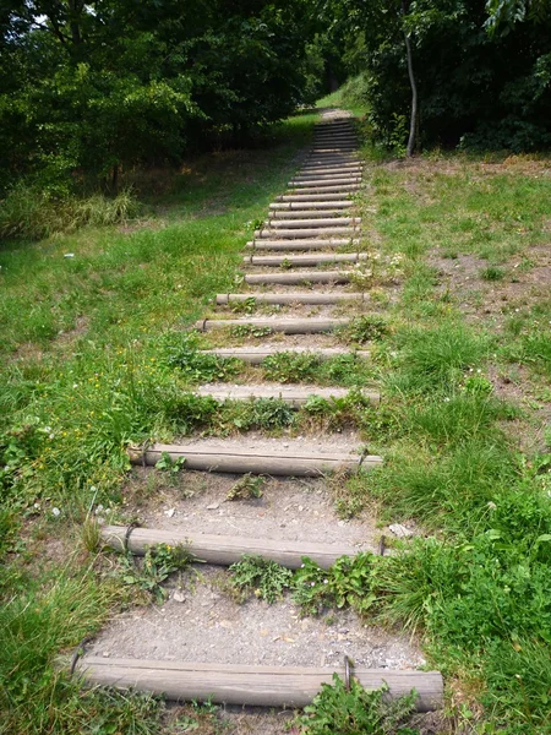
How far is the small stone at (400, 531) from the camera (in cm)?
274.8
